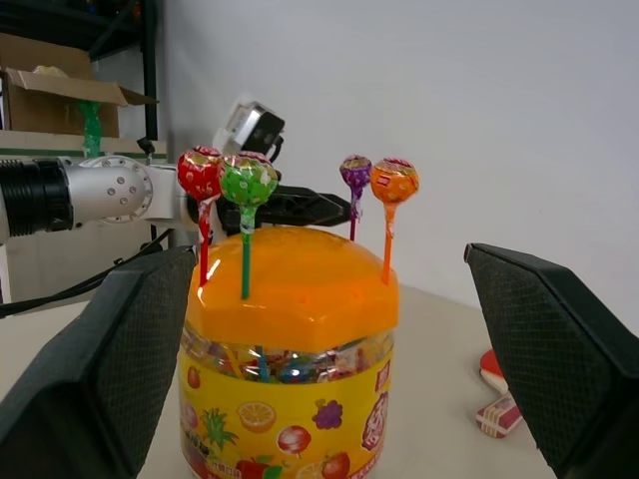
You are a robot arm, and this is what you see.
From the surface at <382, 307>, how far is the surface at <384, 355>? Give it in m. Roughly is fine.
0.03 metres.
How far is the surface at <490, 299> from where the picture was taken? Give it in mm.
90 millimetres.
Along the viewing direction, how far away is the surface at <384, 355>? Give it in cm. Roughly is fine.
23 centimetres.
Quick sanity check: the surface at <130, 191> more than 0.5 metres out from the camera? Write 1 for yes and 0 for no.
0
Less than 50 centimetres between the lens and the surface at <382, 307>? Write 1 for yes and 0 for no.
1
